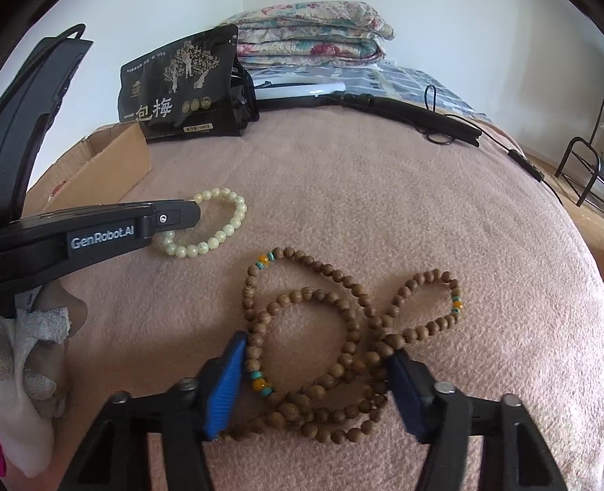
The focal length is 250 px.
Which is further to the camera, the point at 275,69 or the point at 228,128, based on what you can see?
the point at 275,69

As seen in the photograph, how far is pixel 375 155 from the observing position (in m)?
0.233

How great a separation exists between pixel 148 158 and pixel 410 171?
0.280 meters

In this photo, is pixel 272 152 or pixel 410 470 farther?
pixel 272 152

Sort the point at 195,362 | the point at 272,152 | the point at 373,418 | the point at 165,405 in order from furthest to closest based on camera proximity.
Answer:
the point at 272,152 > the point at 195,362 > the point at 373,418 > the point at 165,405

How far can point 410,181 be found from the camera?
201 mm

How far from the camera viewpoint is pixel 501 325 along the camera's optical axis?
0.349 ft

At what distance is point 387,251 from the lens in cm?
14.7

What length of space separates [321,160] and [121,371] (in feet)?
0.749

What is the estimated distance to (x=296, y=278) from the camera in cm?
13.6

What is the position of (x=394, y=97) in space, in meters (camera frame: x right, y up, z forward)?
(0.198, 0.336, 0.460)

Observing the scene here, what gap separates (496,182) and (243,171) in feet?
0.875

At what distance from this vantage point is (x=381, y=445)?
0.077 m

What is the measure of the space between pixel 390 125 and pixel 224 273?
288 mm

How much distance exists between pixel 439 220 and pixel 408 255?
1.89 inches

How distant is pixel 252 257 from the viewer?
5.85 inches

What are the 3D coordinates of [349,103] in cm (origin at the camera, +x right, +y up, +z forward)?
(6.9, 21.8, 33.4)

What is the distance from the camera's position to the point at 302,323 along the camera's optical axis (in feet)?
0.387

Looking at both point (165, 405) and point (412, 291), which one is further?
point (412, 291)

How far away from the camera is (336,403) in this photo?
0.090 meters

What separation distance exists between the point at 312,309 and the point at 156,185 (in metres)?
0.209

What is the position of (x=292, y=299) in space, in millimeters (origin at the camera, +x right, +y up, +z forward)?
(-5, -27, 124)

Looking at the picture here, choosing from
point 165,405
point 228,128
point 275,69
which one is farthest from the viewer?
point 275,69
